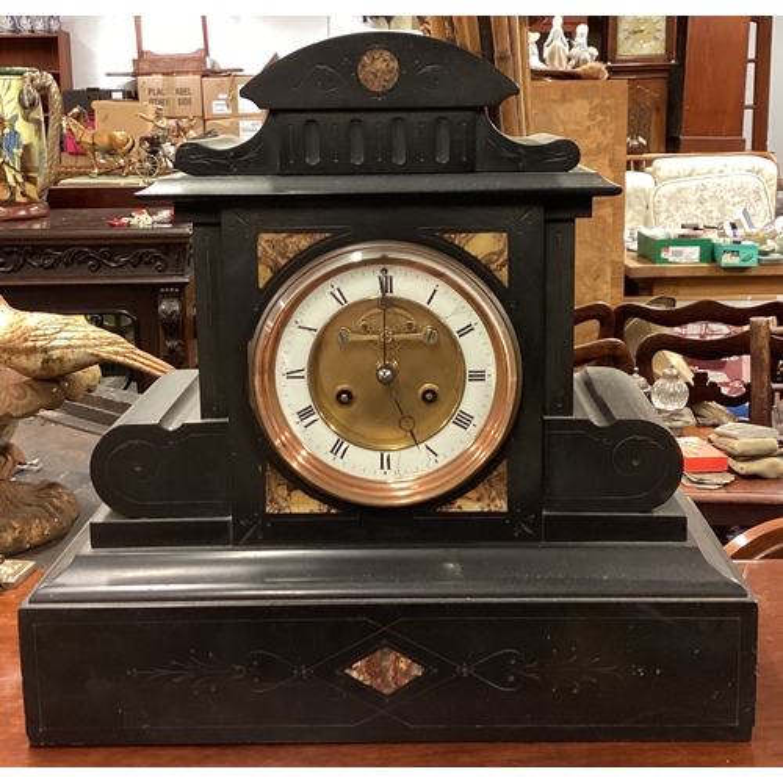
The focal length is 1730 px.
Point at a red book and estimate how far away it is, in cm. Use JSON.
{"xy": [702, 456], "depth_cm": 263.3}
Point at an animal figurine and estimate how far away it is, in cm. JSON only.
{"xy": [99, 141], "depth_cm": 368.7}
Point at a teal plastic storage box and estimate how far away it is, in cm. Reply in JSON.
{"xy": [674, 248], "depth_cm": 393.8}
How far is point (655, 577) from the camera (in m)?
1.903
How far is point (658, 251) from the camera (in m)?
3.938
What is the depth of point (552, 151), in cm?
190.2
